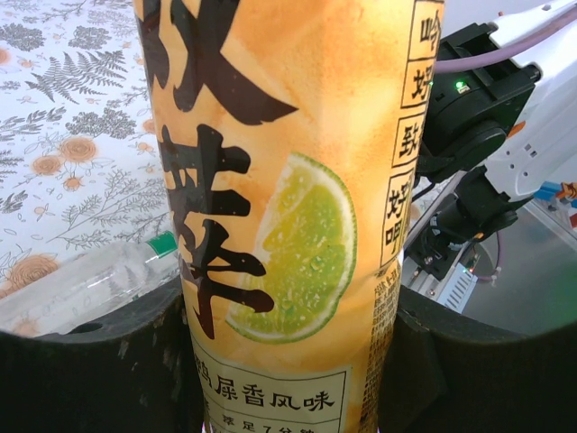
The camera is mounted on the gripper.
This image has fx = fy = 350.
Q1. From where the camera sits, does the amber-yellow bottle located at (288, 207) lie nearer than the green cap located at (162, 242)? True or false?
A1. True.

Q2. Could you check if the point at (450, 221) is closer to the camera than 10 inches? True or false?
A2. False.

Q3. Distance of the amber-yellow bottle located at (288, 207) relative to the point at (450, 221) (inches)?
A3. About 22.1 inches.

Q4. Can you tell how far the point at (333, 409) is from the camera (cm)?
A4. About 8.0 centimetres.

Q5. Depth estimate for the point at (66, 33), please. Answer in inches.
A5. About 21.6 inches.

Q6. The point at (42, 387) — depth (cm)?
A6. About 4.6 centimetres.

